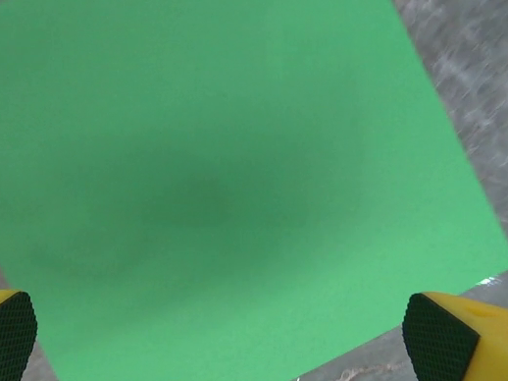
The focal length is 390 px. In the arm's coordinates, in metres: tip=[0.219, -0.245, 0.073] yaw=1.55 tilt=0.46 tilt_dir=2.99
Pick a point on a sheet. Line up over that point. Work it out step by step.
Sheet: at (199, 165)
Where the gripper would land: (210, 253)
Offset right in the image ≈ -0.004 m
Offset up in the image ≈ 0.035 m
Image right, in the arm's axes = (cos(yaw), sin(yaw)) = (cos(1.55), sin(1.55)) = (0.021, 1.000)
Image up, in the arm's axes = (-sin(yaw), cos(yaw)) = (-1.000, 0.021)
Move = offset right × image right + offset up × image up = -0.004 × (0.021, 1.000) + 0.035 × (-1.000, 0.021) = (-0.035, -0.003) m
New position = tip + move = (0.219, -0.245) + (-0.035, -0.003) = (0.184, -0.248) m
Distance to move = √((-0.035)² + (-0.003)²) = 0.035 m
Lined up before the move (within 0.02 m)? 0.035 ≥ 0.02, so no
